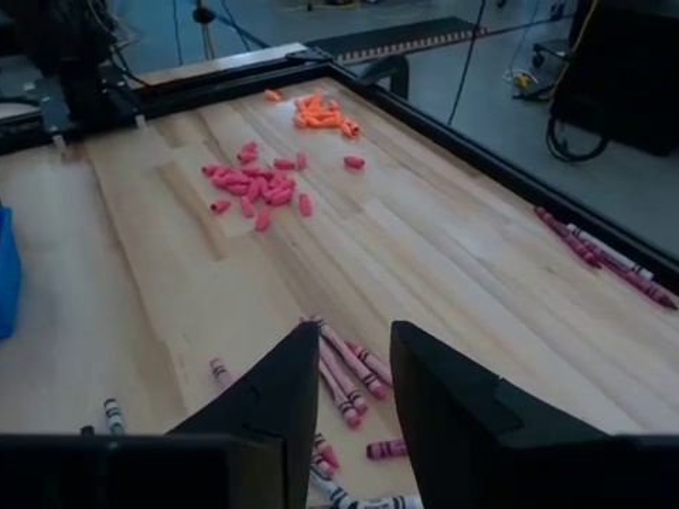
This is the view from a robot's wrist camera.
[request] how far away is the spot at (x=170, y=78) from the camera in this shot
Measure in inches. A rough figure will do. Leave out the unit.
[reply] 28
[request] Check if the spot at (x=480, y=236) is closer to camera than the spot at (x=294, y=51). True or false?
[reply] true
[request] The spot at (x=604, y=399) — depth (inches)? A rough figure will do. Leave out the unit.
[reply] 12
[request] Could you work out the distance between the spot at (x=604, y=399) and the spot at (x=294, y=51) (inches)? A rough figure will do. Leave out the unit.
[reply] 28
[request] Who is nearer to the camera, the spot at (x=154, y=232) or the spot at (x=371, y=154)?
[reply] spot at (x=154, y=232)
[request] Tell me the distance from the viewpoint to the spot at (x=348, y=331). Measure in inches. A rough figure will do. Leave out the unit.
[reply] 14
